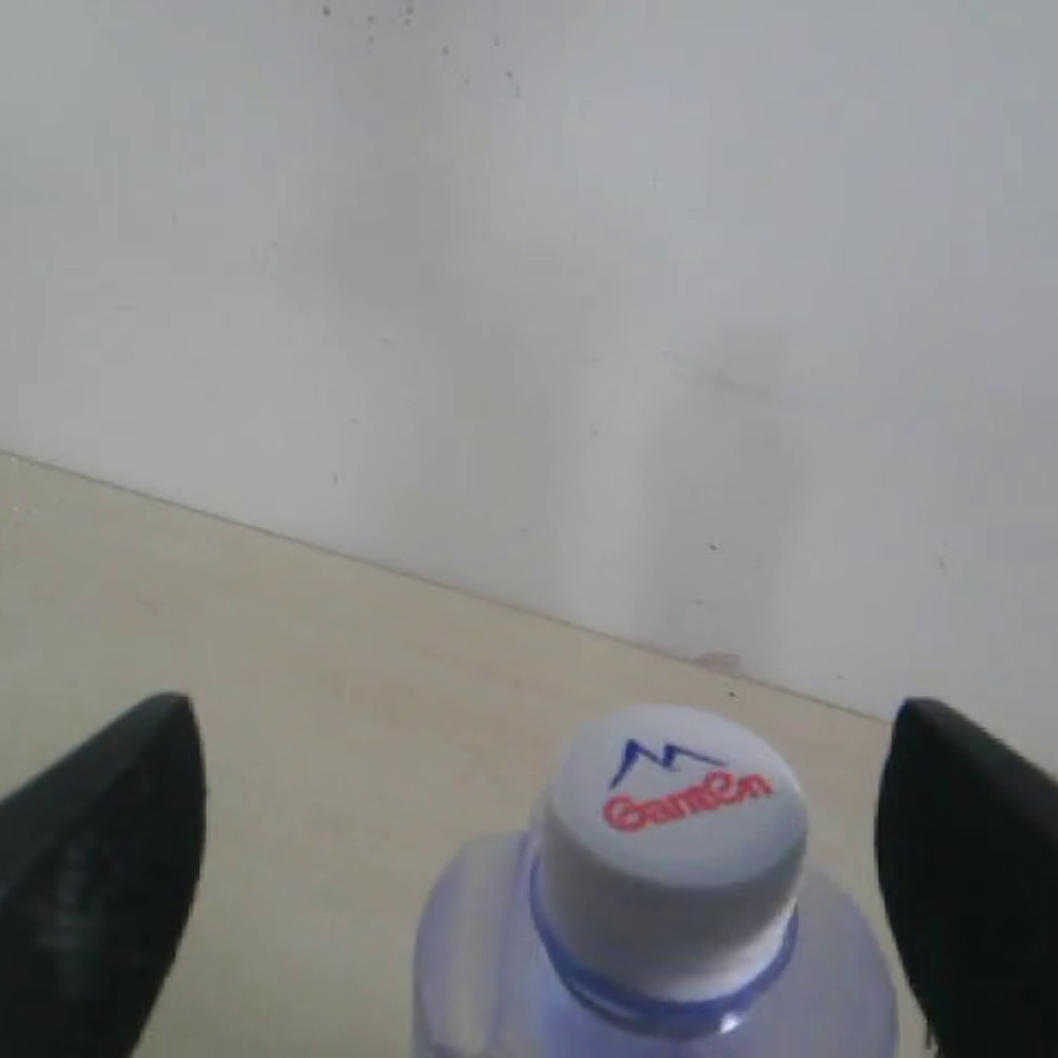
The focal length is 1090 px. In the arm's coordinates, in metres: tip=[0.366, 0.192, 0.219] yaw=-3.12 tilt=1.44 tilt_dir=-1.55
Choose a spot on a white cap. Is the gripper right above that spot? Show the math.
White cap: pixel (673, 812)
Spot straight below the gripper: (545, 893)
Error right in the image ≈ 0.015 m
Error up in the image ≈ 0.006 m
Image right, in the arm's axes = (cos(yaw), sin(yaw)) = (cos(-3.12), sin(-3.12)) = (-1.000, -0.022)
Image up, in the arm's axes = (-sin(yaw), cos(yaw)) = (0.022, -1.000)
Move = error right × image right + error up × image up = 0.015 × (-1.000, -0.022) + 0.006 × (0.022, -1.000) = (-0.015, -0.006) m
Goal = tip + move = (0.366, 0.192) + (-0.015, -0.006) = (0.351, 0.186) m
Length of the move = √((-0.015)² + (-0.006)²) = 0.016 m
Lined up (within 0.02 m)? 0.016 < 0.02, so yes
